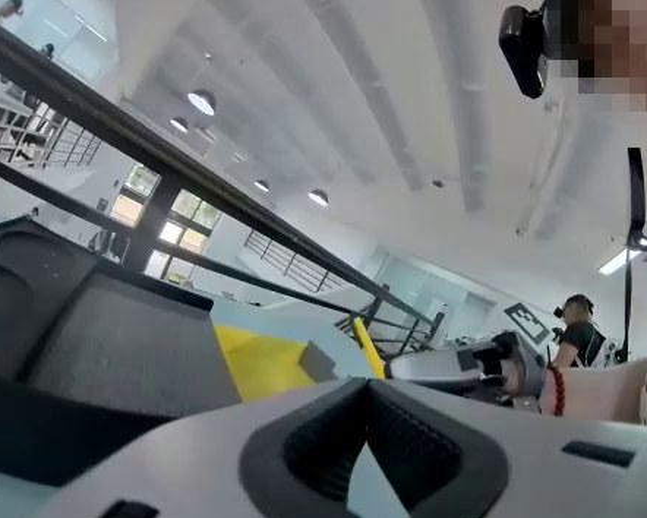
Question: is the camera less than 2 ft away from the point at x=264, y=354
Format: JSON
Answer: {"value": true}

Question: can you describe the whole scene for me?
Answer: it's a tilted view of a bright indoor space with a white ceiling, hanging lamps, and windows and railings in the background. a black bin and something bright yellow are near the front, and a wrist with a red beaded bracelet is next to a grey device on the right. a person in dark clothes and headgear stands further back, and part of a pixelated face shows in the top right corner.

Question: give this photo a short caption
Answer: tilted gripper view of a bright indoor workspace

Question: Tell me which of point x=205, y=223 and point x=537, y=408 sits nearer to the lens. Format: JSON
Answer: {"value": "point x=537, y=408"}

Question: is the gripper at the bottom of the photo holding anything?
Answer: no, there's nothing to be seen between its black ridged fingers.

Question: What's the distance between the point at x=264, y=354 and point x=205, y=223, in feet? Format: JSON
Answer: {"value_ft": 27.5}

